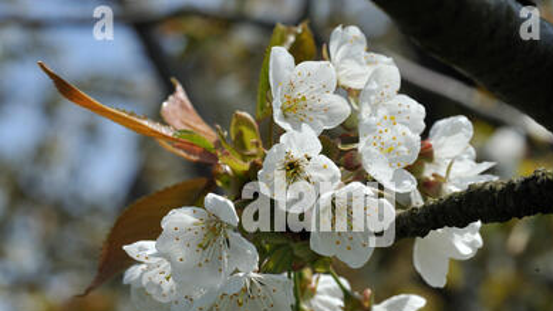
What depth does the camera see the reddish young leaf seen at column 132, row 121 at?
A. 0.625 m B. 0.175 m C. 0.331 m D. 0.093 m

C

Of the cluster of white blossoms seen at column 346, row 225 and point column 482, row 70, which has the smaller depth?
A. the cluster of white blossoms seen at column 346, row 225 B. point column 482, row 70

B

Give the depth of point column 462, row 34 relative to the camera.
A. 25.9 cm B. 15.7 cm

A

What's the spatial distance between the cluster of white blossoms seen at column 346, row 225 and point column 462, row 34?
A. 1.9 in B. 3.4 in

B

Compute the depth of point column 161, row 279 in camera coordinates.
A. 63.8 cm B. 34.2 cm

B

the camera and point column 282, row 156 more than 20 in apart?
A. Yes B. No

B

